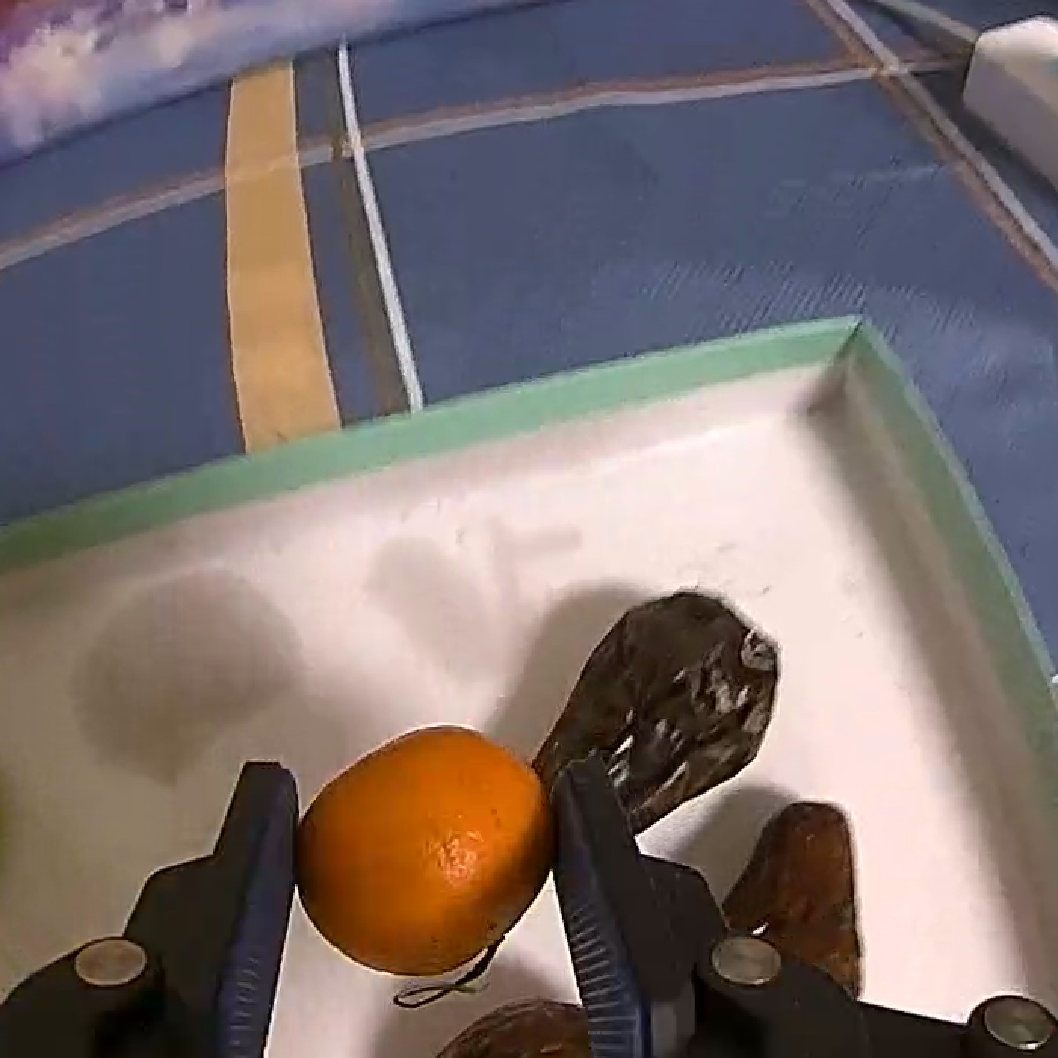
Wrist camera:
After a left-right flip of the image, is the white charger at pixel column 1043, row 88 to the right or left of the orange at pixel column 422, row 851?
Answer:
Left.
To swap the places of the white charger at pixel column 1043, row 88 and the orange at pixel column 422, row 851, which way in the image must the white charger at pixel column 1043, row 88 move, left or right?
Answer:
Left.
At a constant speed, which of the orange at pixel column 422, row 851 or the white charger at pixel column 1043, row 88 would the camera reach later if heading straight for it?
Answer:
The white charger.
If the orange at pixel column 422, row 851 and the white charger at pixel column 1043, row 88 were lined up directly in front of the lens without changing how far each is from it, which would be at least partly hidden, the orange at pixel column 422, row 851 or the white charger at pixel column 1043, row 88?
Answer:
The white charger.
